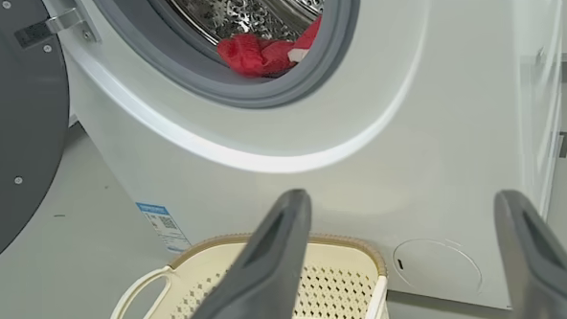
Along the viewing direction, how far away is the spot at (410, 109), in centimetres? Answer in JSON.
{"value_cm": 42.7}

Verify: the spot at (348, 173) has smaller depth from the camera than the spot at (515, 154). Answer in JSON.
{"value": false}

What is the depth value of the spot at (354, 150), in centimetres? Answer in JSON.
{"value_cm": 49.0}

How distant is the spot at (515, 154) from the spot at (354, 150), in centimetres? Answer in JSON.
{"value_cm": 16.3}

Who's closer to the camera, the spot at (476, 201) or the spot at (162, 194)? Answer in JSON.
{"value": "spot at (476, 201)"}

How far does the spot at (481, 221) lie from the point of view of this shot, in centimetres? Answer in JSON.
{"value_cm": 45.9}

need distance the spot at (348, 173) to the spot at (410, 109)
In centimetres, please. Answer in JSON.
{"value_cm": 11.4}

